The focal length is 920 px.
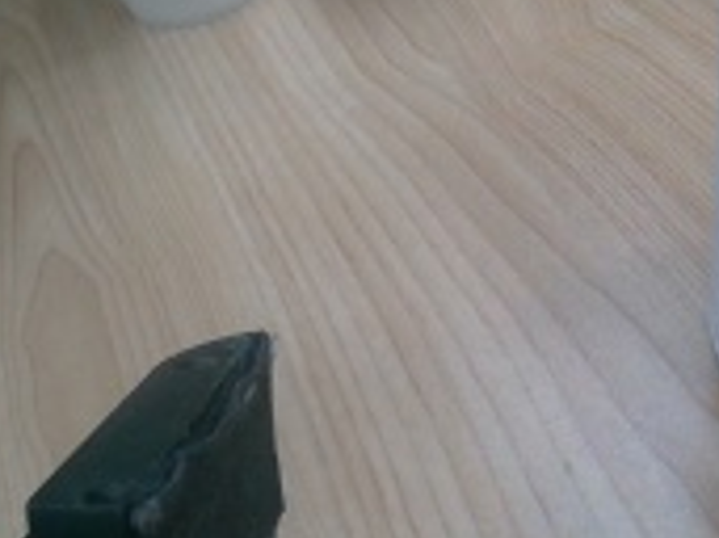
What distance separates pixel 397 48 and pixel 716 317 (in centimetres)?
15.5

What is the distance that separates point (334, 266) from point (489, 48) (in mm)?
96

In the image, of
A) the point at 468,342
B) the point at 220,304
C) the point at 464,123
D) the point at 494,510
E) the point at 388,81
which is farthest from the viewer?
the point at 388,81

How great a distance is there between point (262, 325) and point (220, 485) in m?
0.16

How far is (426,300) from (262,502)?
5.45 inches

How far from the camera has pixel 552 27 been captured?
0.29 metres

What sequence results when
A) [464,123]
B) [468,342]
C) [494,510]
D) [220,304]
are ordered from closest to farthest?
[494,510], [468,342], [220,304], [464,123]

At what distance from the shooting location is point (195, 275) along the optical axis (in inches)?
10.18

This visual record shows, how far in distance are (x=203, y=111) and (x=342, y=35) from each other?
53 mm

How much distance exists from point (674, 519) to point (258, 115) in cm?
18.5

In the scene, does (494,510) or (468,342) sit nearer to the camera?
(494,510)

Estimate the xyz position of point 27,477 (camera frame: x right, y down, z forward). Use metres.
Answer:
(-0.078, 0.050, 0.228)

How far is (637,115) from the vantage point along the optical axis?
253 mm

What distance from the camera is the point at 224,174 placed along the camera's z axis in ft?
0.94

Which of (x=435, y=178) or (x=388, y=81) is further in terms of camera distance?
(x=388, y=81)

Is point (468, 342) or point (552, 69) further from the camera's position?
point (552, 69)

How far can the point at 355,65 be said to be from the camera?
1.000ft

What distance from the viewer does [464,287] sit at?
9.00 inches

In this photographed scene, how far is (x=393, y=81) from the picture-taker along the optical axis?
29.3cm

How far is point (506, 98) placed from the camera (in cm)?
27.3

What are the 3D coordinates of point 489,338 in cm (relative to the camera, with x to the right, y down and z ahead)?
(3.1, 1.7, 21.6)

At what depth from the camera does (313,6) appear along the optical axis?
33.4cm

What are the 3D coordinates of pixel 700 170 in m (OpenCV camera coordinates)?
(0.090, -0.026, 0.233)
